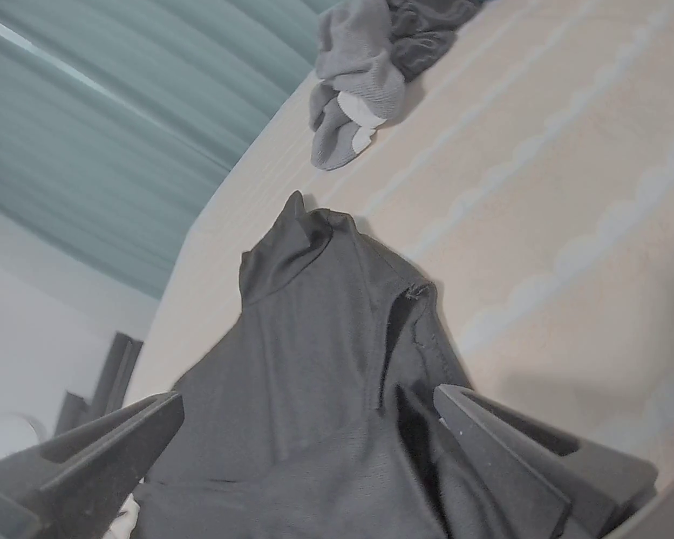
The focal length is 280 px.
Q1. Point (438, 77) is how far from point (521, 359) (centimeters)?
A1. 29.8

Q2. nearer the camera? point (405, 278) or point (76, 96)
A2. point (405, 278)

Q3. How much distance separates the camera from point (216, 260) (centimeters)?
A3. 61.6

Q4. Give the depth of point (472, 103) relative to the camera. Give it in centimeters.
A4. 21.3

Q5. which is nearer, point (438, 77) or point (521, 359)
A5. point (521, 359)

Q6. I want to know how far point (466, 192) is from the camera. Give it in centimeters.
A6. 18.4

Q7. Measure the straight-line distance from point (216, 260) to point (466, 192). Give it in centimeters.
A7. 57.2

